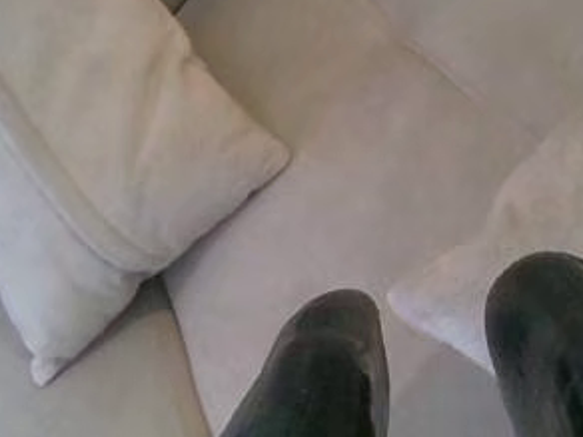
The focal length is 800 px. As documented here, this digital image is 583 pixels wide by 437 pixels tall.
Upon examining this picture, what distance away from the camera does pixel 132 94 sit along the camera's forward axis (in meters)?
0.607

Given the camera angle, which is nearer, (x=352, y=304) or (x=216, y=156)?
(x=352, y=304)

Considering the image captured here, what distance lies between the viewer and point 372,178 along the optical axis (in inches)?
20.97

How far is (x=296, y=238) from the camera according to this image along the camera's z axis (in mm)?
561

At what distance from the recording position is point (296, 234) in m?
0.563

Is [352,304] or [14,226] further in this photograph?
[14,226]

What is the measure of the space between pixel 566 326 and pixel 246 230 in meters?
0.533

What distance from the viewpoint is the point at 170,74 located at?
2.017 feet

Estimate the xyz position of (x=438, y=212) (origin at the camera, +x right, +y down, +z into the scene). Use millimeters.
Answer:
(88, -3, 480)

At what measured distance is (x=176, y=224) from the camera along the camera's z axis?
0.601m

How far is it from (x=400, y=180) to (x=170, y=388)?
23.7 cm

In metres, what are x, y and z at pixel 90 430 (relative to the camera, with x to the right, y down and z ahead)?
(-0.152, 0.162, 0.627)

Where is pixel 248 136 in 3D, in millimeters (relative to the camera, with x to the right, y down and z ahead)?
(-31, -59, 598)

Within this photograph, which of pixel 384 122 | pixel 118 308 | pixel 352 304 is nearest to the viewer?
pixel 352 304

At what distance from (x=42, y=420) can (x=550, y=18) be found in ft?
1.629

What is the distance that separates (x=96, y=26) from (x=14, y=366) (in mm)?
316

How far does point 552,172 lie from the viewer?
0.297m

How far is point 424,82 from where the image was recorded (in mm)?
538

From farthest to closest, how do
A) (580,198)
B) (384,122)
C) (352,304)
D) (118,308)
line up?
1. (118,308)
2. (384,122)
3. (580,198)
4. (352,304)

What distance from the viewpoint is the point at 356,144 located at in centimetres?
55.8

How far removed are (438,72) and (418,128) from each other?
4.3 centimetres

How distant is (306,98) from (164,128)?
11.0 cm

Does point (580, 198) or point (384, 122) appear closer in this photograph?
point (580, 198)
